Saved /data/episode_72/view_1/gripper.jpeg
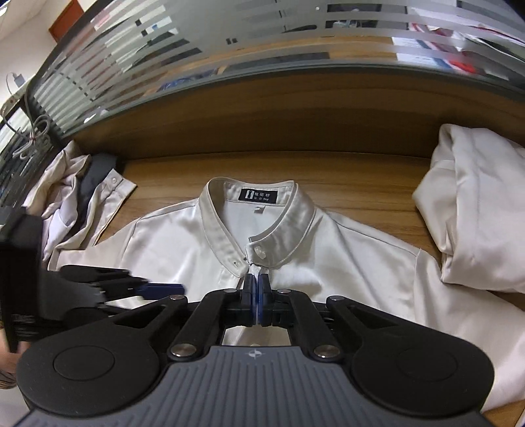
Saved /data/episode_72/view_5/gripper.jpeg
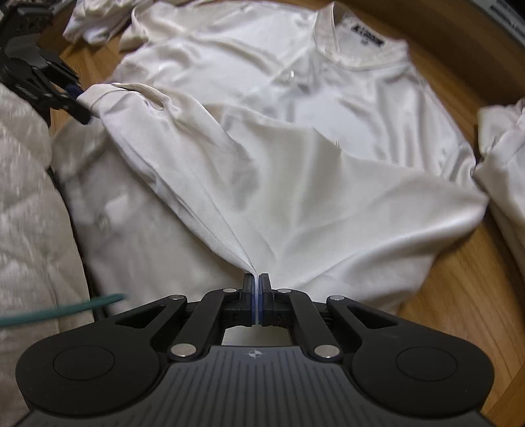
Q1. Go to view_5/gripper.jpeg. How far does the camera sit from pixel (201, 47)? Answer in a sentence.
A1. From where the picture was taken, pixel (201, 47) is about 26.2 centimetres away.

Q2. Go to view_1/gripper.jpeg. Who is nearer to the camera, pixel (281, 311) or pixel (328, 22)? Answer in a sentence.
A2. Comparing pixel (281, 311) and pixel (328, 22), the smaller distance from the camera belongs to pixel (281, 311).

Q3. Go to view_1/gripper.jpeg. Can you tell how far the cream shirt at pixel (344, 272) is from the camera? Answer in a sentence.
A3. The camera sees the cream shirt at pixel (344, 272) at a depth of 22.6 centimetres.

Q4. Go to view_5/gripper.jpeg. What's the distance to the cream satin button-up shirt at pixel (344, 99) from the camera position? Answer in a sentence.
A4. The camera sees the cream satin button-up shirt at pixel (344, 99) at a depth of 23.4 centimetres.

